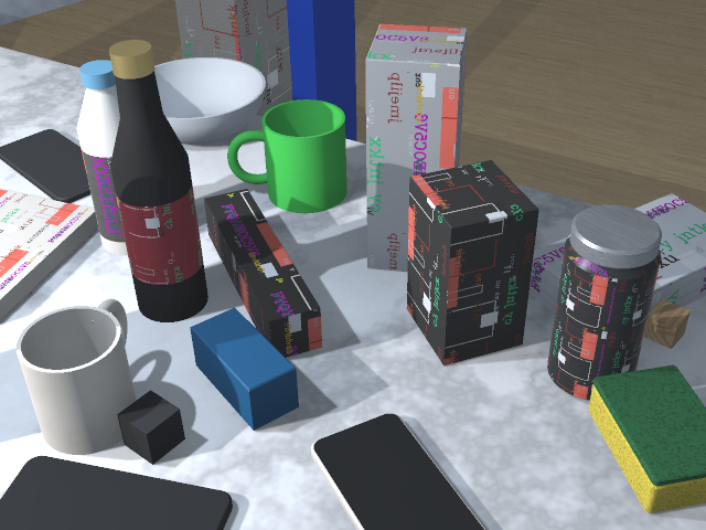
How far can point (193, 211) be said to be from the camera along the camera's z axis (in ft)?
2.414

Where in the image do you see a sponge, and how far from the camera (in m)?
(654, 434), 0.617 m

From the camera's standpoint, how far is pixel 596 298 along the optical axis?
62.9 centimetres

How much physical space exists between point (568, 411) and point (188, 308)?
319mm

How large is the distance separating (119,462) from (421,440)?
0.215 metres

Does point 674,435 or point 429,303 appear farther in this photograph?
point 429,303

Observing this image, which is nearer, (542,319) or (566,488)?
(566,488)

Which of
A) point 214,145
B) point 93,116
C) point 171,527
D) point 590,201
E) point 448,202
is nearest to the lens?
point 171,527

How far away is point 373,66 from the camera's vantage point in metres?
0.711

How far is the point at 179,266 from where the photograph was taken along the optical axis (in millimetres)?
743

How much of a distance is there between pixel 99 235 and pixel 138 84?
10.04 inches

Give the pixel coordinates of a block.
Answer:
(245,368)

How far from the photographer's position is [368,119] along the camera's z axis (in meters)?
0.739

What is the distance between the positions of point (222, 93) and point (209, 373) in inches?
18.50

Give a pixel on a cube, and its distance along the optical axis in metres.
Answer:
(666, 324), 0.726 metres

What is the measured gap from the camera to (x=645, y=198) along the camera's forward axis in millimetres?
2501

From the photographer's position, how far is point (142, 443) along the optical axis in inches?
25.19

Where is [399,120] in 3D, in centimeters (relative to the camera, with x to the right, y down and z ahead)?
(3.7, -11.5, 73.4)

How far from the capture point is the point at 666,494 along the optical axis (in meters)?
0.595

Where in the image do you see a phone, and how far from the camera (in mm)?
[50, 165], 971 mm

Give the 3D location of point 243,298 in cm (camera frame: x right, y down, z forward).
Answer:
(-9.4, 2.9, 78.5)
